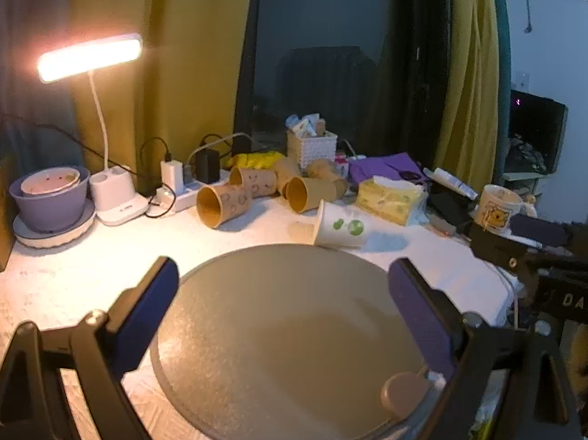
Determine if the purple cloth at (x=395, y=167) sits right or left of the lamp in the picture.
right
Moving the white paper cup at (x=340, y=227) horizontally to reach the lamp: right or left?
left
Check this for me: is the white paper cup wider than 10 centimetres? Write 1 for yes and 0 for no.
0
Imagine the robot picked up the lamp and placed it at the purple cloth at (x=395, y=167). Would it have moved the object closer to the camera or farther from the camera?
farther
